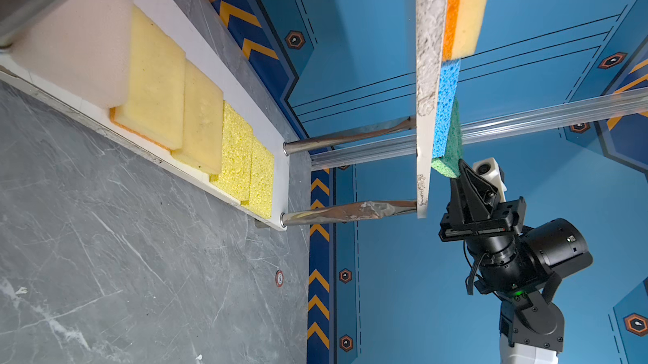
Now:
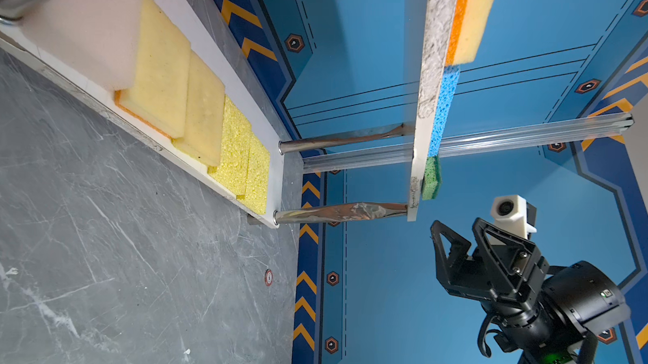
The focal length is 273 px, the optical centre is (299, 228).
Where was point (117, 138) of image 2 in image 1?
[119, 152]
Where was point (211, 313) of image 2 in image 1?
[221, 318]
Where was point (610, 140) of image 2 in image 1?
[640, 117]
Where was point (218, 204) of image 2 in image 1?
[224, 210]
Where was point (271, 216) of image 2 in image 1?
[278, 219]
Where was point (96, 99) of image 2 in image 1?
[91, 118]
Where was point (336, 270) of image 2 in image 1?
[349, 267]
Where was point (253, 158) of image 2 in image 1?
[257, 162]
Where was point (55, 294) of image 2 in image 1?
[65, 310]
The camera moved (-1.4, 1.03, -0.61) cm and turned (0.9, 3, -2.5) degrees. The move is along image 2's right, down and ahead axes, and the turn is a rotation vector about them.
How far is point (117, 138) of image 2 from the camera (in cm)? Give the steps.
Match in image 1: (119, 152)
Lens distortion: small
Corrected for the turn = (119, 152) rotated by (-0.9, -3, 2.5) degrees = (102, 146)
Parallax in x = 102 − 117 = -15 px
Pixels from centre = 102 − 299 = -197 px
Depth = (focal length × move right − pixels from centre × move ahead) ÷ parallax = (273 × (-1.4) − (-197) × (-0.61)) ÷ (-15) = (-382.2 − 120.17) ÷ (-15) = -502.37 ÷ (-15) = 33.5 cm
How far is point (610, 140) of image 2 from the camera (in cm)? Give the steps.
Match in image 1: (640, 117)
Lens distortion: small, but non-square pixels can throw off triangulation
Depth by eye ≈ 77.3 cm
